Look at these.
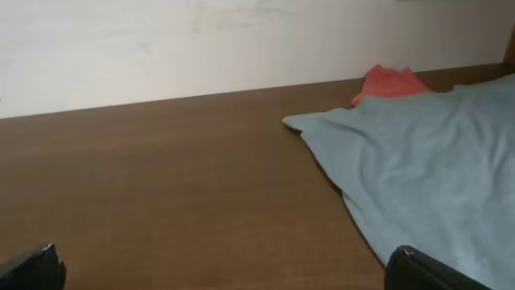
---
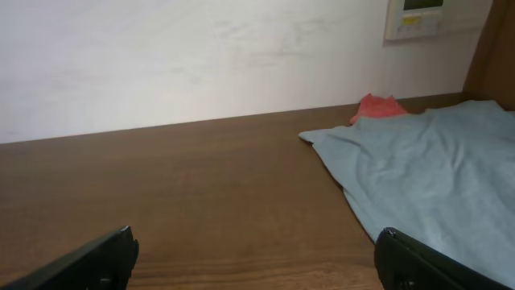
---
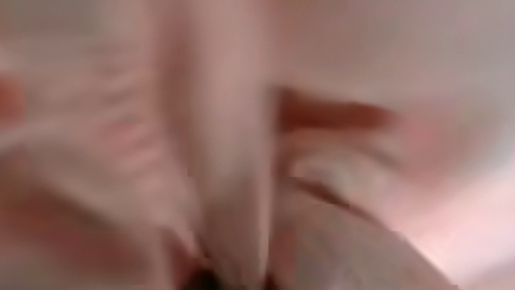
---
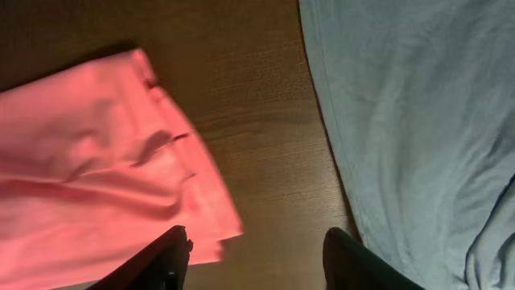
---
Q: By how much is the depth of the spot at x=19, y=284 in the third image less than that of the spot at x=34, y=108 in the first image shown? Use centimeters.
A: 47.4 centimetres
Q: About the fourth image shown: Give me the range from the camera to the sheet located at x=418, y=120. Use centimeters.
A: ~22.0 centimetres
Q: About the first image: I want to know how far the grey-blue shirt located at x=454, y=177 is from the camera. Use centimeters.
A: ~36.7 centimetres
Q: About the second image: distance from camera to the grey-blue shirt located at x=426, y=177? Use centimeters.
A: ~34.5 centimetres
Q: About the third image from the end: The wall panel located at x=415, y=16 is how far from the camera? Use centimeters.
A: ~53.3 centimetres
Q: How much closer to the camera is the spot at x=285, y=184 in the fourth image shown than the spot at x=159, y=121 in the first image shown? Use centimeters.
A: 27.6 centimetres
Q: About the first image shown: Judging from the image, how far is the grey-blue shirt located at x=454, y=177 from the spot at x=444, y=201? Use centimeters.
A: ~3.8 centimetres
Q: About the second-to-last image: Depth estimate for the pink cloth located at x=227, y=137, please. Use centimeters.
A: ~9.8 centimetres
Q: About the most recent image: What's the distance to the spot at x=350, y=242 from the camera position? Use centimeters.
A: ~7.8 centimetres
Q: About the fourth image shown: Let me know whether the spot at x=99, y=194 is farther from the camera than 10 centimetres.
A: yes
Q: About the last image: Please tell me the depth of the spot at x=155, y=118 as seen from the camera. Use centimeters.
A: ~23.7 centimetres
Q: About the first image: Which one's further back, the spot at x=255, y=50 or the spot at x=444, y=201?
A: the spot at x=255, y=50
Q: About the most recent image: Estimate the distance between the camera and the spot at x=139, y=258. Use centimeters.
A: ~6.8 centimetres
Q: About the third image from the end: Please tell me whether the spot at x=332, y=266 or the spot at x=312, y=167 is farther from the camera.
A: the spot at x=312, y=167
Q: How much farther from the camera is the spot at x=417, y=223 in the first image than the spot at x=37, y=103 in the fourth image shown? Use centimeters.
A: 9.0 centimetres
